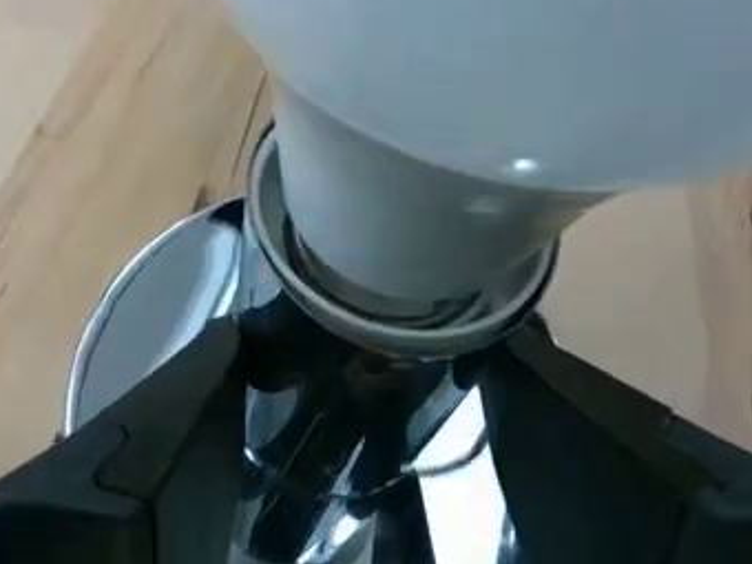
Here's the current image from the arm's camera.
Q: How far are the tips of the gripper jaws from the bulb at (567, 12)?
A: 72 millimeters
